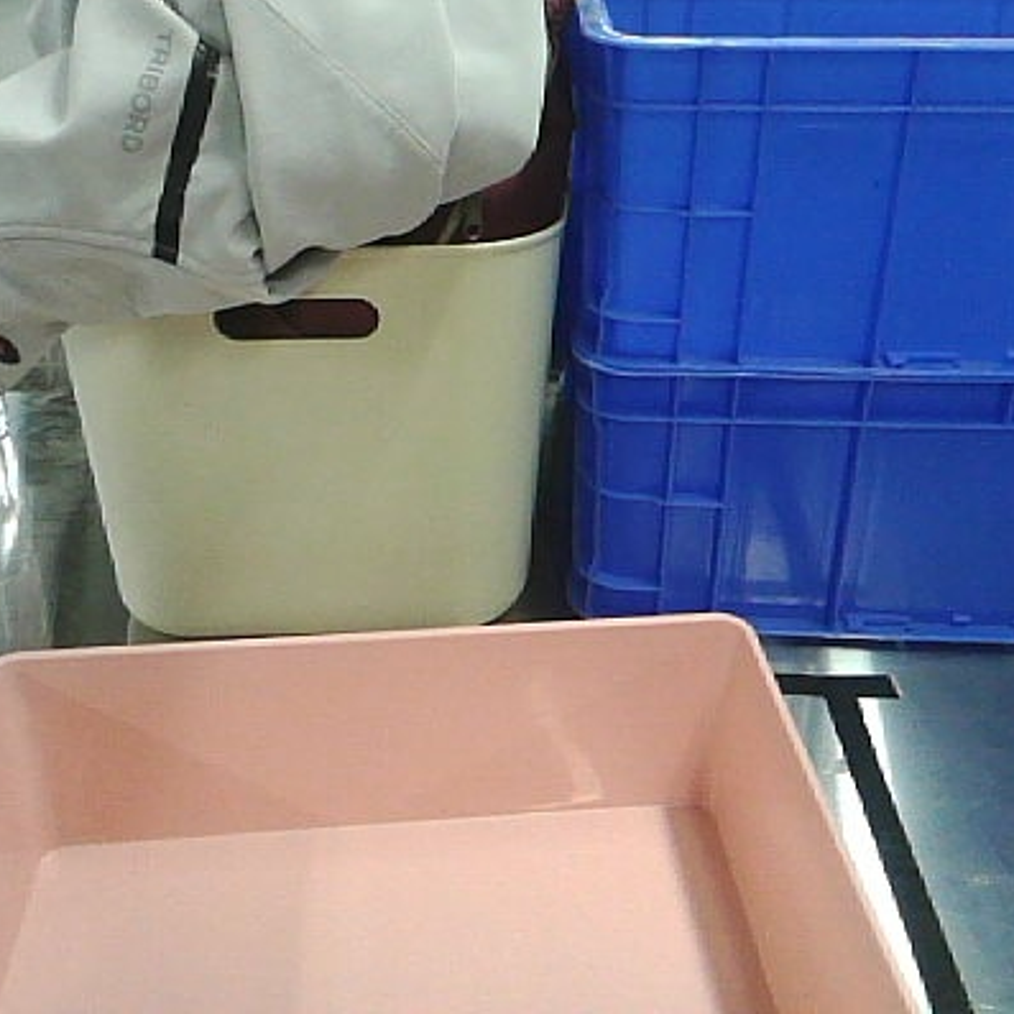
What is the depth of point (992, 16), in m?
0.833
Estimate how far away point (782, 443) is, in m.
0.638
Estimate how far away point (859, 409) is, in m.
0.625
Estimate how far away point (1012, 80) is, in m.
0.559
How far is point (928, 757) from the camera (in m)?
0.611
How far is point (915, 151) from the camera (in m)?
0.572
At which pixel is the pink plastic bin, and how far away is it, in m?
(632, 805), 0.574 m
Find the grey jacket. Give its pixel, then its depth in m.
(269, 37), 0.459 m
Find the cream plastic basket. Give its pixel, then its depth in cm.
(358, 445), 62.6 cm
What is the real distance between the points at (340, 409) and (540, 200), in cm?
14.1
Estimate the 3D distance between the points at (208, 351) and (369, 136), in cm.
16.4
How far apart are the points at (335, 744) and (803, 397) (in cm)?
28.0
